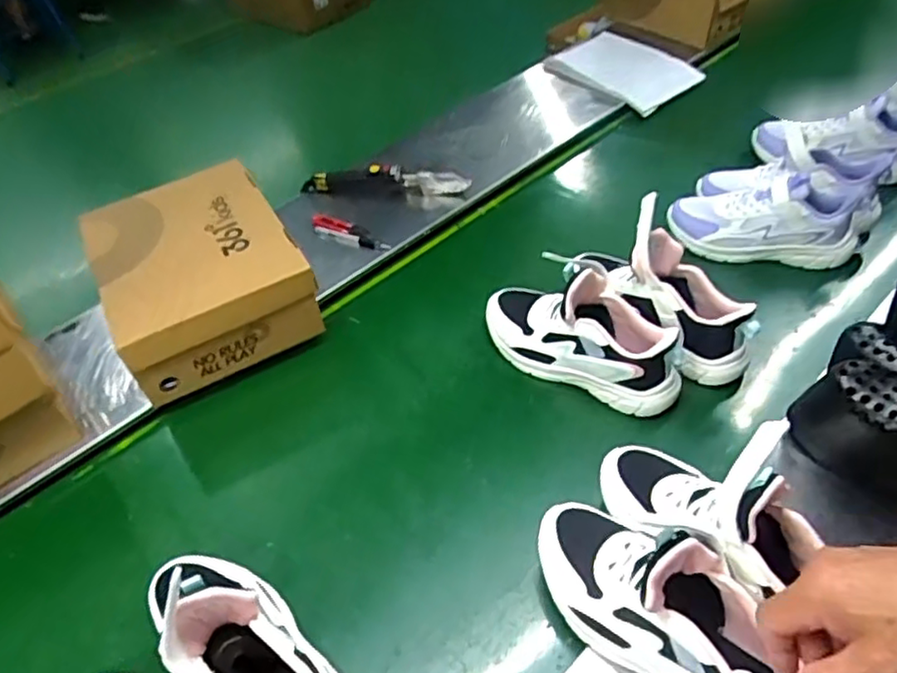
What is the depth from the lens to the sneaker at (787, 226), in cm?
94.7
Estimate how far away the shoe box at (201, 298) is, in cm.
89.5
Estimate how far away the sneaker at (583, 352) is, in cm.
80.8
